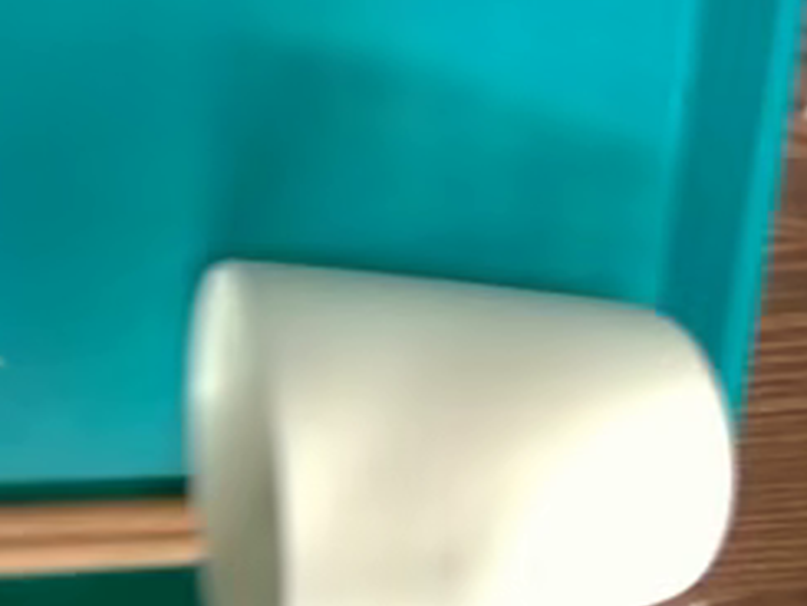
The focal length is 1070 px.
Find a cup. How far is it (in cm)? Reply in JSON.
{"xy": [462, 452], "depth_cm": 16.5}
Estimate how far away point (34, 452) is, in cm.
21.2
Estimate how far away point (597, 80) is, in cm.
21.3
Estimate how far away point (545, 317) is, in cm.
18.9
